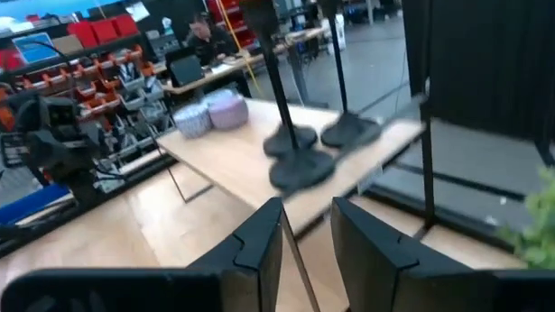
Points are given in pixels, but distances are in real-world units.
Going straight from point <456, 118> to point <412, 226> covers 213 centimetres.
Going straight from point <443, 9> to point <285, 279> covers 218 centimetres.
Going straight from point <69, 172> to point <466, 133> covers 230 centimetres.
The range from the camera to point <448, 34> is 195 centimetres.
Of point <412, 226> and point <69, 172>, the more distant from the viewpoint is point <69, 172>.
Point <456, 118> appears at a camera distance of 216 centimetres.
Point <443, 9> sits 191 centimetres from the camera.
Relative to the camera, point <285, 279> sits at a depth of 38 centimetres.
